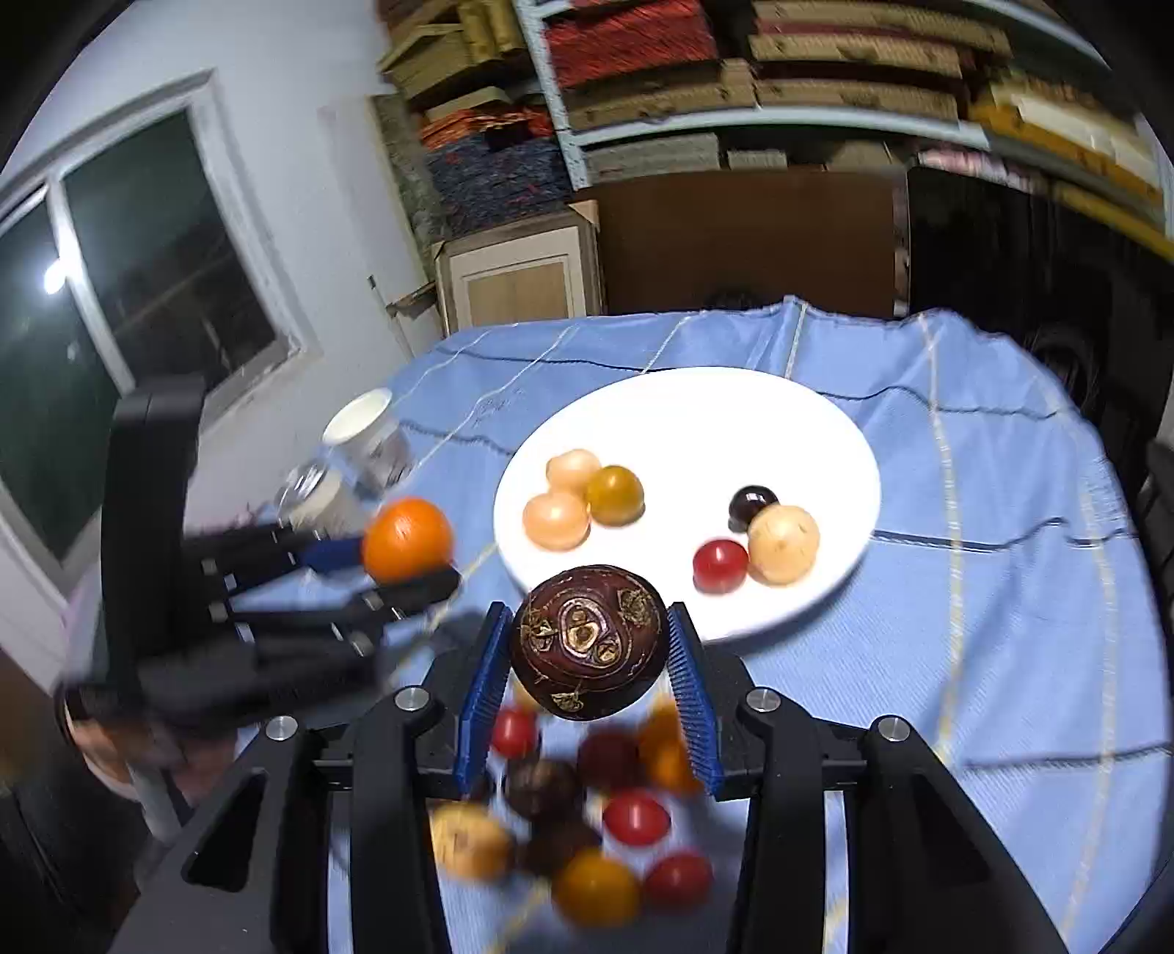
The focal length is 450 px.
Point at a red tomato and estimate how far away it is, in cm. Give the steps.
Location: (719, 561)
Opposite edges: (720, 539), (720, 593)
Size in pixels = 593 − 539 = 54 px
Actual size ≈ 3.0 cm
Depth = focal length × actual size ÷ size in pixels = 450 × 3.0 ÷ 54 = 25.0 cm
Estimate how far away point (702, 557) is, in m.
0.239
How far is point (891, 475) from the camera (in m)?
0.280
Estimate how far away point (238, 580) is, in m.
0.153
